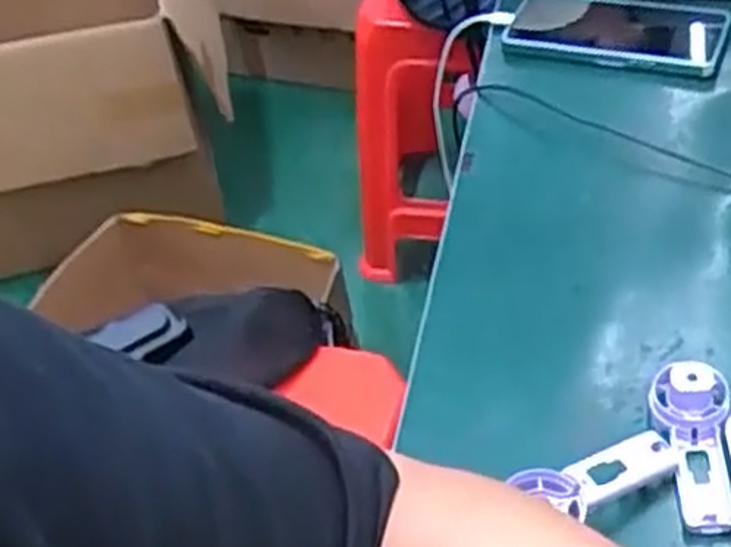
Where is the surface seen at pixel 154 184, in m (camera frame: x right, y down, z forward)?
(-0.317, -0.136, 1.581)

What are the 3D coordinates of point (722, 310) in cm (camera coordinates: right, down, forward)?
(21.2, 2.1, 55.4)

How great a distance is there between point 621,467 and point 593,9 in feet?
1.617

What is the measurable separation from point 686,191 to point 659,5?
0.251 meters

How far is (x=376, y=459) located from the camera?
357mm

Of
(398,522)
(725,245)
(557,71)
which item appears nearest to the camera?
(398,522)

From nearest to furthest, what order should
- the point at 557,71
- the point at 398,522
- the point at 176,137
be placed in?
1. the point at 398,522
2. the point at 557,71
3. the point at 176,137

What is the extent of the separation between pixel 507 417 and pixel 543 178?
19.8cm

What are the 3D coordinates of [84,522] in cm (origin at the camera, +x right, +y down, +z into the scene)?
(-6.9, 6.3, 25.5)

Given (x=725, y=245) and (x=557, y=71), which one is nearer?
(x=725, y=245)

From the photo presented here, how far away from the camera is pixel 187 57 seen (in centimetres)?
145.1

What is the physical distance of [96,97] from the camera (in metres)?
1.507

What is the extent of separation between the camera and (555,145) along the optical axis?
661 mm

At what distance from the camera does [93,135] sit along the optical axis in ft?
5.069

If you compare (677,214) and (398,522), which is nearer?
(398,522)

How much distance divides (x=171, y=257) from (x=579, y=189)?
2.702 feet

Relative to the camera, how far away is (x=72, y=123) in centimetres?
153.9

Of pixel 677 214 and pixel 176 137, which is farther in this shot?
pixel 176 137

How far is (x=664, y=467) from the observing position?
0.448 metres

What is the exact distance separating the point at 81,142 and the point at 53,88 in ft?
0.284

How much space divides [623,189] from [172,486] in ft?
1.435

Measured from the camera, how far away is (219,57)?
1601mm

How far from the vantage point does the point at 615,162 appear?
647mm
